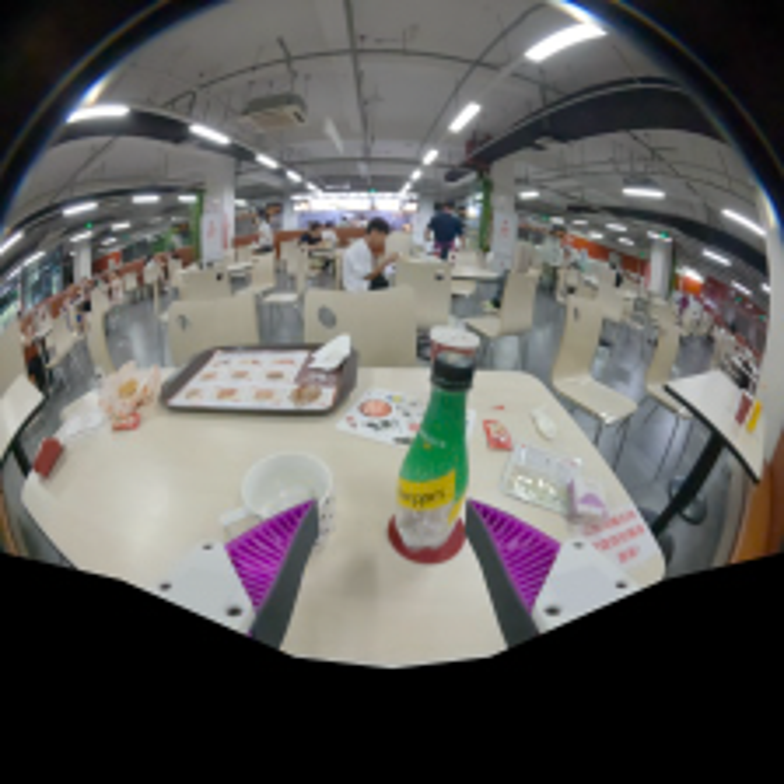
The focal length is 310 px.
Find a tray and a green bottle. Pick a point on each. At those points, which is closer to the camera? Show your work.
Tray: at (344, 379), depth ≈ 56.3 cm
Green bottle: at (435, 474), depth ≈ 18.7 cm
Compare the depths: 18.7 < 56.3
Closer to the camera: green bottle
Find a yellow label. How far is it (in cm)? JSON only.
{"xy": [421, 495], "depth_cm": 19.2}
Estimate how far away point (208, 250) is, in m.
5.07
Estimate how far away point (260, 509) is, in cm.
27.5
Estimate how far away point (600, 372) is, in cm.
256.6
